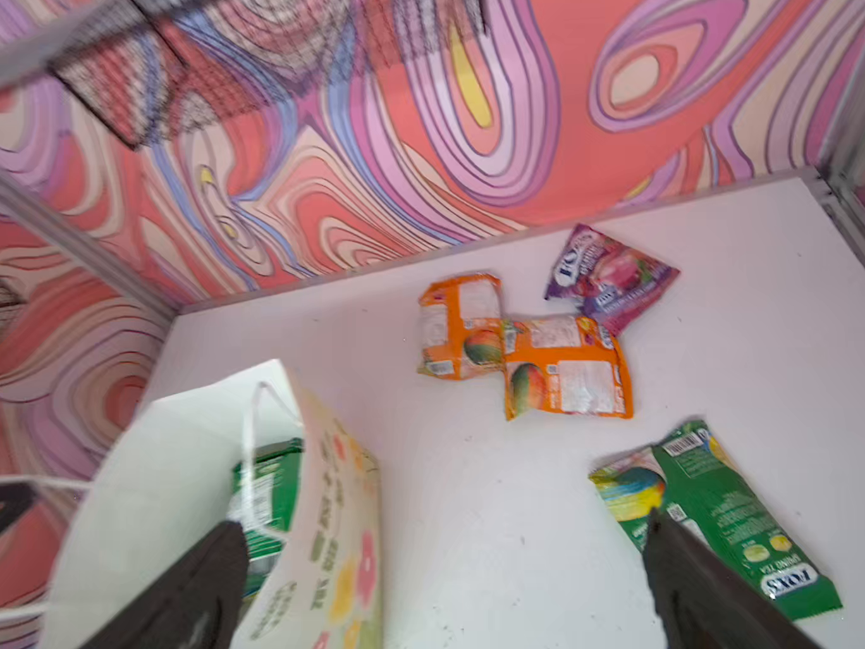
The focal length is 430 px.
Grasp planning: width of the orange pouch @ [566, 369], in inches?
About 5.7 in, judging by the image.
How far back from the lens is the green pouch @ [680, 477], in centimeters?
Close to 41.5 cm.
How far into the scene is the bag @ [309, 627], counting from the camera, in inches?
Depth: 12.5 in.
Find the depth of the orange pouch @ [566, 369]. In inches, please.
The orange pouch @ [566, 369] sits about 20.0 in away.
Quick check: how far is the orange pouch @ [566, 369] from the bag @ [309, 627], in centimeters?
34.9 cm or so.
